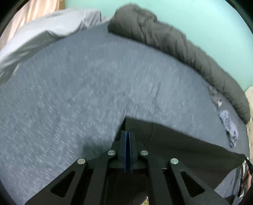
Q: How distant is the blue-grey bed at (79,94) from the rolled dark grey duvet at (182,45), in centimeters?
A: That's roughly 59.8 cm.
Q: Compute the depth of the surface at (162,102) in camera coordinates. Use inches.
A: Depth: 11.7 in.
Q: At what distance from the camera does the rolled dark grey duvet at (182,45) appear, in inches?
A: Somewhere near 16.9 in.
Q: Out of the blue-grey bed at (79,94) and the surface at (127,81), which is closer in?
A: The blue-grey bed at (79,94), I think.
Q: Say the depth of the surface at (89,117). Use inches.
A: It's about 8.3 in away.
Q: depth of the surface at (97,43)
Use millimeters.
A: 401 mm, roughly.
